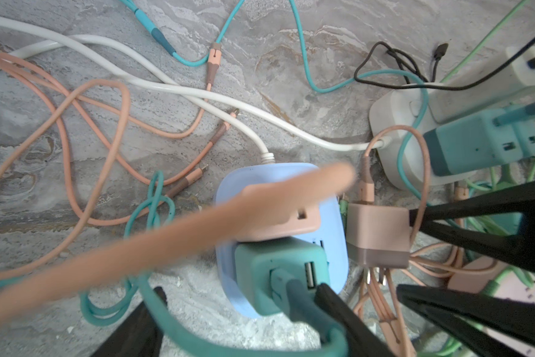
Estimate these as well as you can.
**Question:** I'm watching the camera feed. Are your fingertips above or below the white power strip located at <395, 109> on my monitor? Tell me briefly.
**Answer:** The fingertips appear below the white power strip located at <395, 109> in the image.

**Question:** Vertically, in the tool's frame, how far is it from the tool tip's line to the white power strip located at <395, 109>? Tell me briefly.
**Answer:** Approximately 2.1 in up.

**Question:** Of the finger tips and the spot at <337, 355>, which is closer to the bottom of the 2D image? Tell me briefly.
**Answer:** The spot at <337, 355> is closer to the bottom edge than the finger tips.

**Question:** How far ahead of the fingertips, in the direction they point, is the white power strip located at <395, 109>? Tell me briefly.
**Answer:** Close to 5.5 in.

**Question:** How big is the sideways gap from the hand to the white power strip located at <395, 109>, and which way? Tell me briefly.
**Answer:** Just about 5.9 in right.

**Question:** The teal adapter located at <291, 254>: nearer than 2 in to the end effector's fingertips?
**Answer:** yes

